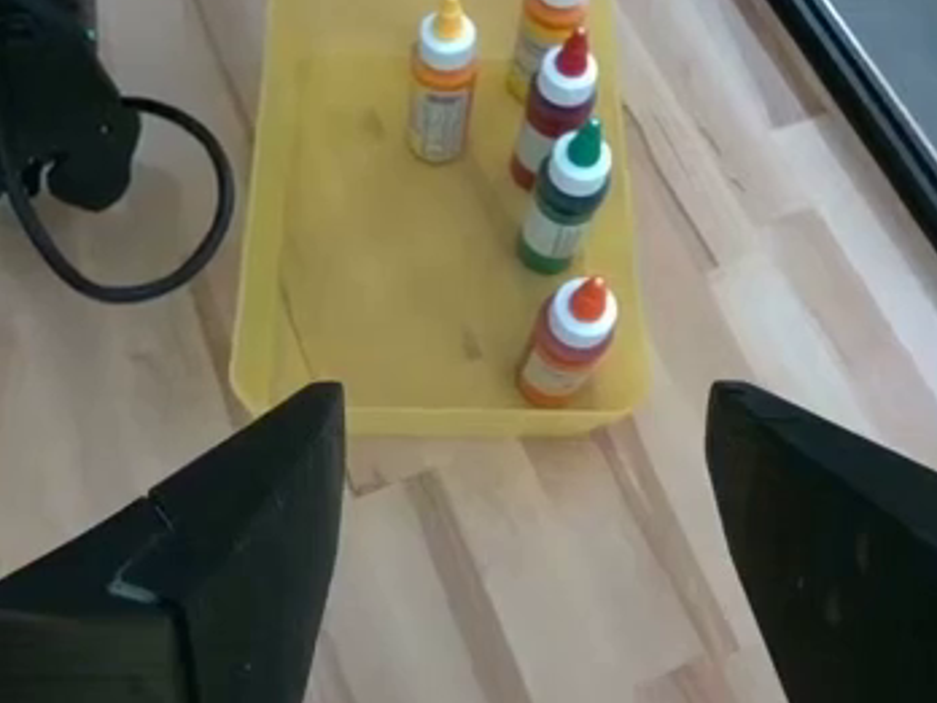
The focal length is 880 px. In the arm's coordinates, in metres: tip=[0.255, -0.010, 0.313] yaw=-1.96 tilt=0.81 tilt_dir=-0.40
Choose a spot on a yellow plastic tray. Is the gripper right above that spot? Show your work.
Yellow plastic tray: pixel (345, 259)
Spot straight below the gripper: (470, 622)
Gap right in the picture ≈ -0.068 m
Gap up in the picture ≈ 0.183 m
Picture right, in the arm's axes = (cos(yaw), sin(yaw)) = (cos(-1.96), sin(-1.96)) = (-0.379, -0.925)
Picture up, in the arm's axes = (-sin(yaw), cos(yaw)) = (0.925, -0.379)
Move = gap right · picture right + gap up · picture up = -0.068 · (-0.379, -0.925) + 0.183 · (0.925, -0.379) = (0.195, -0.006) m
New position = tip + move = (0.255, -0.010) + (0.195, -0.006) = (0.450, -0.016) m
Length of the move = √(0.195² + (-0.006)²) = 0.195 m
Lined up (within 0.02 m)? 0.195 ≥ 0.02, so no
